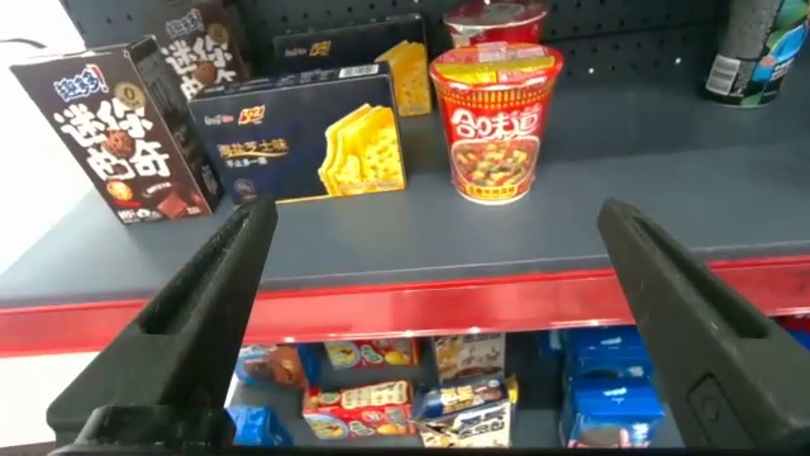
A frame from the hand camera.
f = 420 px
Q1. Does the width of the dark blue box at [299, 131] exceed 5 cm?
A1. Yes.

Q2. Getting the red instant-noodle cup at [485, 20] to the dark blue box at [299, 131] means moving it which way on screen, right or left?
A2. left

Q3. Pretend the robot grabs the noodle cup at [494, 77] and brings it to the dark blue box at [299, 131]. Does the gripper carry it left or right in the frame?
A3. left

Q4. With respect to the picture, does the dark blue box at [299, 131] head down or up to reach the red instant-noodle cup at [485, 20]?
A4. up

